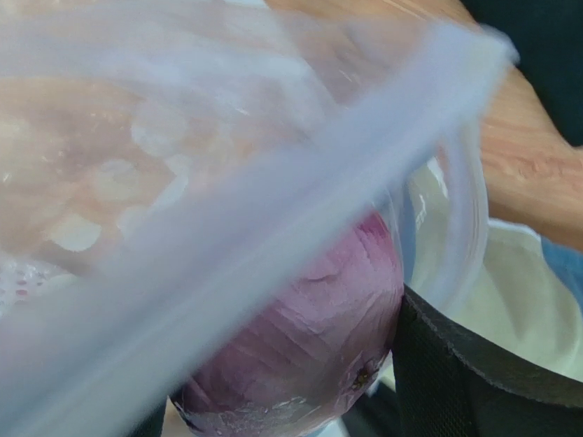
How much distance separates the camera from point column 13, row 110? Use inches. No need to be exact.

10

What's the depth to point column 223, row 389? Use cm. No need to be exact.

10

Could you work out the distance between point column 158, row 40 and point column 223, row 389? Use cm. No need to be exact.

21

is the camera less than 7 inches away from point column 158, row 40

nope

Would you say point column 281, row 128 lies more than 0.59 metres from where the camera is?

nope

